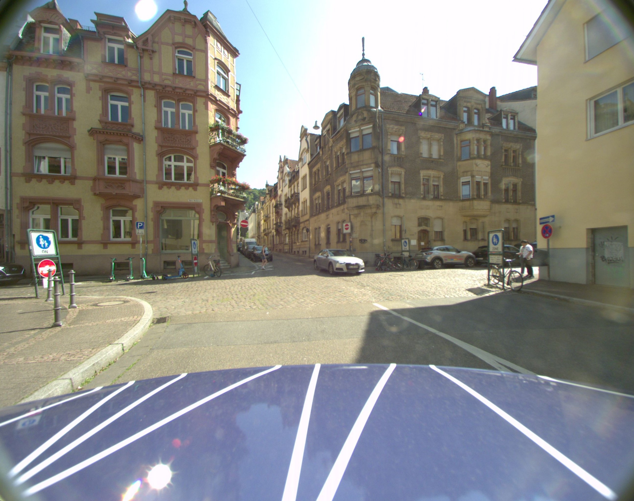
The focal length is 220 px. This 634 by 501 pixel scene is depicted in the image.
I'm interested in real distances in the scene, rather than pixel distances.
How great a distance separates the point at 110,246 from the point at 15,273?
3610mm

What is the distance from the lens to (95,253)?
515 inches

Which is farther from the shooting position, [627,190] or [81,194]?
[81,194]

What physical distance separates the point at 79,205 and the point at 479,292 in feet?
68.0

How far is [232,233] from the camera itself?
1622 cm

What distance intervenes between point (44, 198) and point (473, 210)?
2908 centimetres

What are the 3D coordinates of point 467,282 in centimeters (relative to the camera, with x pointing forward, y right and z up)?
(1006, 674, -135)

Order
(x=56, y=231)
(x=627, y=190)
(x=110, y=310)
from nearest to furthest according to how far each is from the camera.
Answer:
(x=110, y=310) → (x=627, y=190) → (x=56, y=231)

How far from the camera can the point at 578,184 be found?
8068mm

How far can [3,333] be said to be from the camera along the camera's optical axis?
13.6ft

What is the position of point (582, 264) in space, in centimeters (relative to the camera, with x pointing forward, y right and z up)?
(804, 953, -40)

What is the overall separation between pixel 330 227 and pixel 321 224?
1.71 m

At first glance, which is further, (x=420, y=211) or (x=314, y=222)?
(x=314, y=222)

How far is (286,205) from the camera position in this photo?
3612 cm

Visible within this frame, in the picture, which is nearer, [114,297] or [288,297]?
[288,297]

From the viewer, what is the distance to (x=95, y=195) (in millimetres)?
12819

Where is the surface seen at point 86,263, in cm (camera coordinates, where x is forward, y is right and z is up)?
(1290, -1341, -60)

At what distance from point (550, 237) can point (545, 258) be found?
82cm

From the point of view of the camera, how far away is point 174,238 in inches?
707

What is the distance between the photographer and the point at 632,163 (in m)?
6.87

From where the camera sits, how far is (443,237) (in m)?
19.0

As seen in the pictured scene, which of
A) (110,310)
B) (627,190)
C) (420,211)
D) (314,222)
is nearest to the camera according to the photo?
(110,310)

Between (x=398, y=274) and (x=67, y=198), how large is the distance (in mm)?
19550
